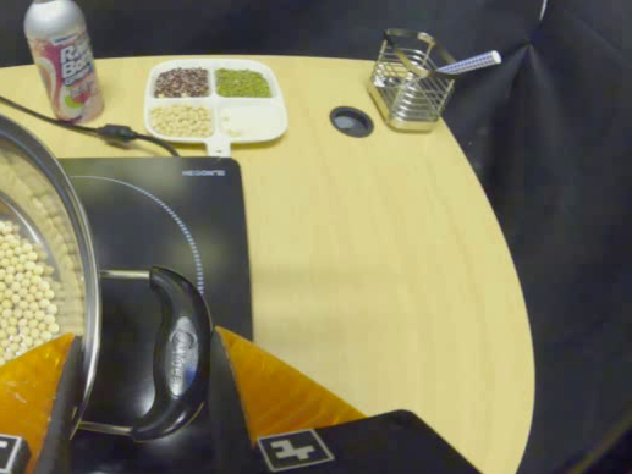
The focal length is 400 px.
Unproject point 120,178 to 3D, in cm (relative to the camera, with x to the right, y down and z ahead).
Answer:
(-15.3, -5.2, 27.9)

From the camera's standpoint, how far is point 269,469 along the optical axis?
69mm

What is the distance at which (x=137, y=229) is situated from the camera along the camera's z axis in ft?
0.85

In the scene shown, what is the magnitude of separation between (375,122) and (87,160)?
0.32m

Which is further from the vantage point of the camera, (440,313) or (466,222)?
(466,222)

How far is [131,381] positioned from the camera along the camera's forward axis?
7.58 inches

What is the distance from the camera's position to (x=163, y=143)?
336 millimetres

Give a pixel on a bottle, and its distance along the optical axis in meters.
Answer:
(62, 48), 0.272 meters

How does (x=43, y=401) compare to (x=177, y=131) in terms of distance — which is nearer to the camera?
(x=43, y=401)

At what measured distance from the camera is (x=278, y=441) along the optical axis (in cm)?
7.8

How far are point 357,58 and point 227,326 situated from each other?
578mm

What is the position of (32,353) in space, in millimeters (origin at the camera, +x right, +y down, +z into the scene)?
(-87, 49, 101)

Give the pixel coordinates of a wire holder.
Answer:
(408, 78)

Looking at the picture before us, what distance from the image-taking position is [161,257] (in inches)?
9.98

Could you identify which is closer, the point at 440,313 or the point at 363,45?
the point at 440,313

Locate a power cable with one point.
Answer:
(11, 109)

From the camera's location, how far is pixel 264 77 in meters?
0.44

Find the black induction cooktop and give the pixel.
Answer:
[194,213]

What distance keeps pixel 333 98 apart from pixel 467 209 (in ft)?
0.71

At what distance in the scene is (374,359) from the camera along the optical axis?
0.30 m

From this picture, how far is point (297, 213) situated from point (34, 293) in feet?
0.77
